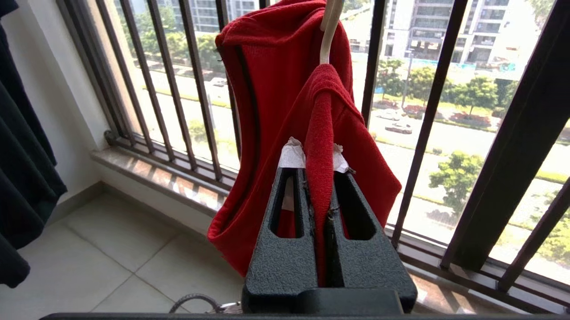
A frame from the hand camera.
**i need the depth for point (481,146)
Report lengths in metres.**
Around 0.607 metres.

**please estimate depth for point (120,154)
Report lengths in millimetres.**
Estimated at 1352 millimetres.

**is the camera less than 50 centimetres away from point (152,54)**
nope

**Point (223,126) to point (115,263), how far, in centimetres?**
That's roughly 76.9 centimetres.

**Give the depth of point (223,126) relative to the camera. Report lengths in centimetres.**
Estimated at 96.7 centimetres.

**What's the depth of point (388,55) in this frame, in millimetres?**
About 584 millimetres from the camera.

